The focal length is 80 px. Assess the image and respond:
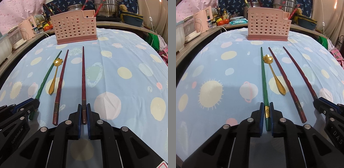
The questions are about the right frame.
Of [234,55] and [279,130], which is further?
[234,55]

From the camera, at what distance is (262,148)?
0.085 m

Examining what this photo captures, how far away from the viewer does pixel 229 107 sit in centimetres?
12.5

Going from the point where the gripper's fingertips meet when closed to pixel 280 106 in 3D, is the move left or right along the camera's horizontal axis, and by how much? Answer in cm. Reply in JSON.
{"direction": "right", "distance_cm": 2.3}

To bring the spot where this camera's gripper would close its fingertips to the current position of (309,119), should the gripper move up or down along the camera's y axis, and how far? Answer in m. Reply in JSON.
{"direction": "down", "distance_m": 0.027}

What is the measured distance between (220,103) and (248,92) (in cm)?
5.6

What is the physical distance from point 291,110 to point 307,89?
63 millimetres

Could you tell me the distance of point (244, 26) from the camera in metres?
0.563

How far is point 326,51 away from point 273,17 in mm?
347

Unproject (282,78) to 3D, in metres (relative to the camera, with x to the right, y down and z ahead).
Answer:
(0.047, -0.012, 0.165)

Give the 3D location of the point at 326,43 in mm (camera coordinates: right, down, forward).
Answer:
(818, -510, 637)

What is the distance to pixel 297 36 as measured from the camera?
0.382 meters

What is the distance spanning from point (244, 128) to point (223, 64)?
0.593 feet

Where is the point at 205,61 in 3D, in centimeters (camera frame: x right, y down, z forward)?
(-18.5, -7.5, 21.1)

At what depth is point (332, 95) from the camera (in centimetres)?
13.2

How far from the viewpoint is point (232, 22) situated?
1.793 ft

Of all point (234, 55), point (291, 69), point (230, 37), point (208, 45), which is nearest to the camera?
point (291, 69)

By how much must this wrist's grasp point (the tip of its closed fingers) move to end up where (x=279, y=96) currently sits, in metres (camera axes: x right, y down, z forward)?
(0.024, -0.013, 0.008)

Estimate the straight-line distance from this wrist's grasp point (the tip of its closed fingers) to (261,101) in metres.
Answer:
0.010

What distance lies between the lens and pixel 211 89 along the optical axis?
14.6cm

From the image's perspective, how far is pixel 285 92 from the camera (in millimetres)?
140

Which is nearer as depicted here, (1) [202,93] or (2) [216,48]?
(1) [202,93]

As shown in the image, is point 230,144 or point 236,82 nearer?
point 230,144

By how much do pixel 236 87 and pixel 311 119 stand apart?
6.00 inches

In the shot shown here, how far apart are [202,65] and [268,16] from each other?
29.1cm

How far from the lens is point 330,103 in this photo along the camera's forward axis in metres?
0.095

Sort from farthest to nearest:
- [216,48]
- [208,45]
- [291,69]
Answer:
[208,45]
[216,48]
[291,69]
